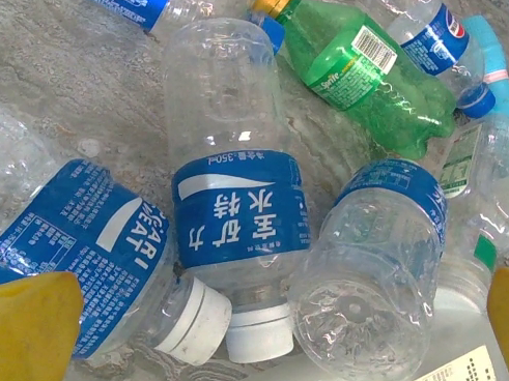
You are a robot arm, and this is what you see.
If you stuck a marker halfway between the white label at pixel (471, 370) and the green bottle at pixel (344, 57), which side of the marker would the white label at pixel (471, 370) be on, left or right?
right
Which direction, left or right, is a sideways-moving arm going if it passes over the white label at pixel (471, 370) before the green bottle at pixel (344, 57)?
left
Sharing only one half of the picture, right or left, which half would mostly leave out the blue label at pixel (86, 227)?
right
